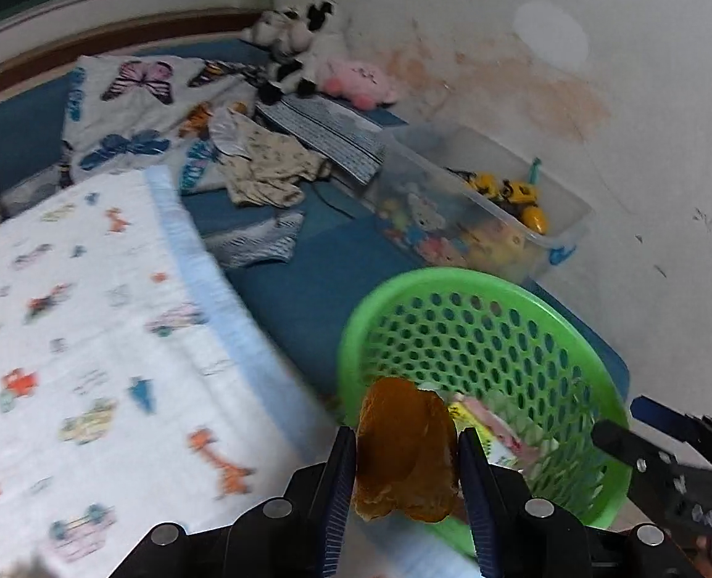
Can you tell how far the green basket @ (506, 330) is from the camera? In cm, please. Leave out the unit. 38.5
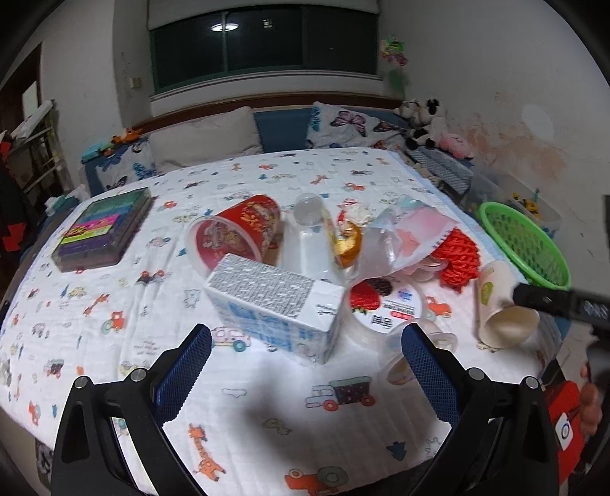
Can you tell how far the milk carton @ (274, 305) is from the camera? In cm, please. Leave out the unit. 16.1
